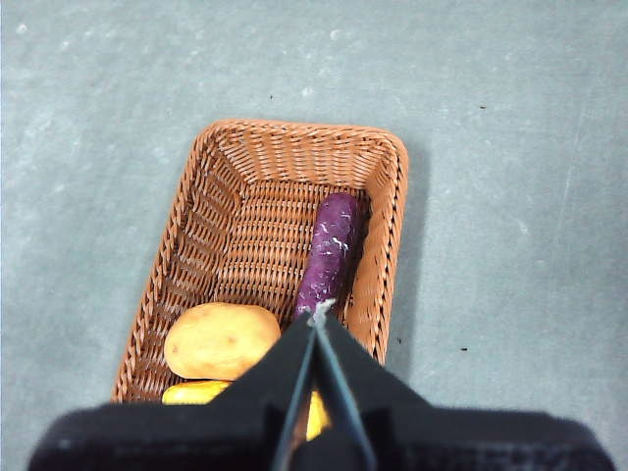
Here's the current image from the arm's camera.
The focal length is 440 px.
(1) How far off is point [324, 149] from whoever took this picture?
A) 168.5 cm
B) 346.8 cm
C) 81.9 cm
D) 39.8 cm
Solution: D) 39.8 cm
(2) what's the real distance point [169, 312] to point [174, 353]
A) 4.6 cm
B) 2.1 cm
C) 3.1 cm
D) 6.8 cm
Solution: A) 4.6 cm
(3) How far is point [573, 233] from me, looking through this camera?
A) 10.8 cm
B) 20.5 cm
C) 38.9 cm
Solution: C) 38.9 cm
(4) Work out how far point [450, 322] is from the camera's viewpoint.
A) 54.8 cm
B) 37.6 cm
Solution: B) 37.6 cm
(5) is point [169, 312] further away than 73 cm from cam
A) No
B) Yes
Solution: A) No
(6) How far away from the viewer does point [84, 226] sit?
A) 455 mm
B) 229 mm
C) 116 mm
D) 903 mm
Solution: A) 455 mm
